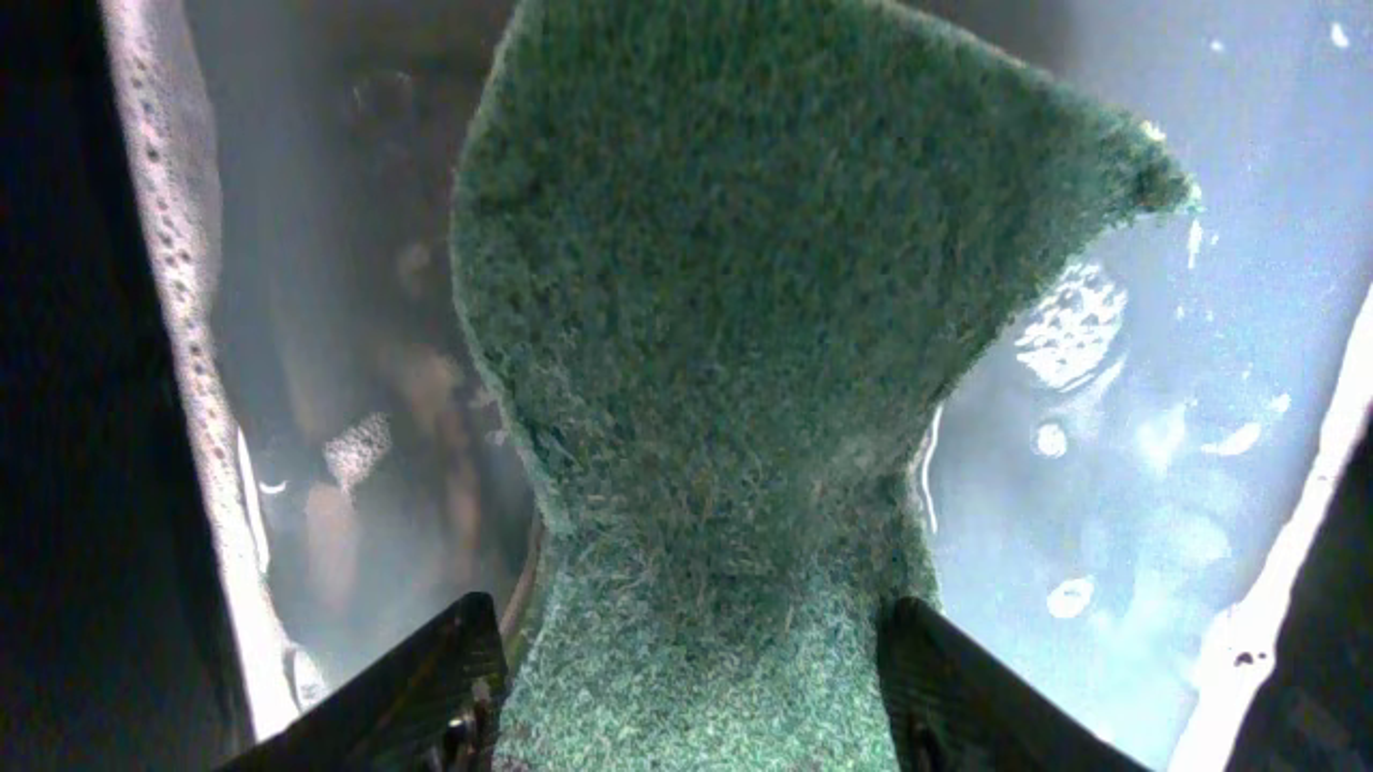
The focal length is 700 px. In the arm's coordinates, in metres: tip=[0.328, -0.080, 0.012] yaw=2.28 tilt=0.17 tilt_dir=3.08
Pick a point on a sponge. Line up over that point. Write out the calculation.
Sponge: pixel (779, 194)
Where the gripper would land: (685, 633)
Gap right in the picture ~ 0.009 m
Gap up in the picture ~ 0.058 m
Picture right, in the arm's axes = (cos(yaw), sin(yaw)) = (cos(2.28), sin(2.28)) = (-0.651, 0.759)
Picture up, in the arm's axes = (-sin(yaw), cos(yaw)) = (-0.759, -0.651)
Move = gap right * picture right + gap up * picture up = 0.009 * (-0.651, 0.759) + 0.058 * (-0.759, -0.651) = (-0.050, -0.031) m
Goal = tip + move = (0.328, -0.080) + (-0.050, -0.031) = (0.278, -0.111) m
Length of the move = sqrt((-0.050)**2 + (-0.031)**2) = 0.059 m
Lined up before the move (within 0.02 m)? 0.059 >= 0.02, so no
